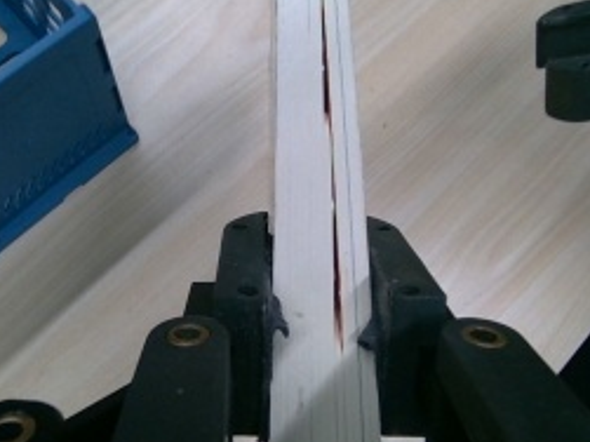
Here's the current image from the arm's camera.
Is the surface at (x=586, y=424) at less than 0.9 inches from the camera?
[A] No
[B] Yes
A

Is the surface at (x=384, y=90) at less than 5.9 inches from the camera?
[A] No
[B] Yes
A

Is the surface at (x=532, y=52) at less than 30 inches from the camera?
[A] No
[B] Yes
B

Is the surface at (x=200, y=379) at less than 5.4 inches from the camera?
[A] Yes
[B] No
A

Is the surface at (x=327, y=69) at less than 2.1 inches from the camera?
[A] Yes
[B] No
B

Is the surface at (x=485, y=109) at less than 20 inches from the camera?
[A] Yes
[B] No
A

Camera distance of the surface at (x=151, y=311)?
[A] 9.4 inches
[B] 4.3 inches
[C] 13.7 inches
[D] 6.4 inches
A

Roughly how far is the surface at (x=327, y=69) from the surface at (x=384, y=90) in the actual scene?
[A] 22.2 inches
[B] 6.9 inches
[C] 15.1 inches
[D] 10.2 inches
B

